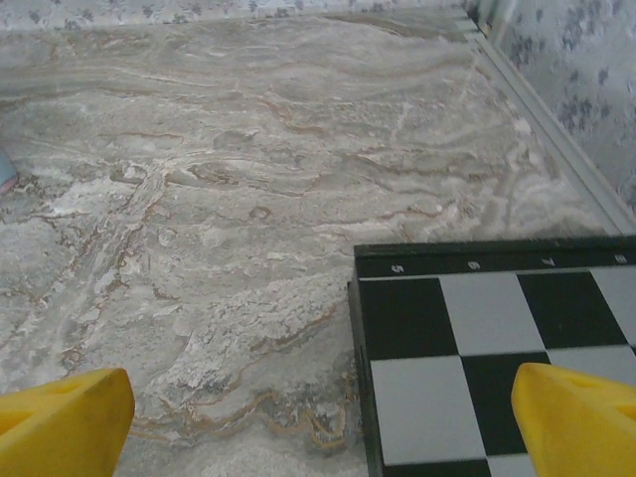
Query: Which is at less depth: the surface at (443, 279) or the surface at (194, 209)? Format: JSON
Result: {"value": "surface at (443, 279)"}
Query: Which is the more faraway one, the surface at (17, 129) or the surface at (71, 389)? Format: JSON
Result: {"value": "surface at (17, 129)"}
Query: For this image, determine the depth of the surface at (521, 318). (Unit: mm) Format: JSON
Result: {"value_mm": 181}
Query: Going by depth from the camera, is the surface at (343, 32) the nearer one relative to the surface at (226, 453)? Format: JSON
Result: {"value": false}
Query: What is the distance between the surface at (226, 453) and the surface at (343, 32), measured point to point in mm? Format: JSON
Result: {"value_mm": 393}
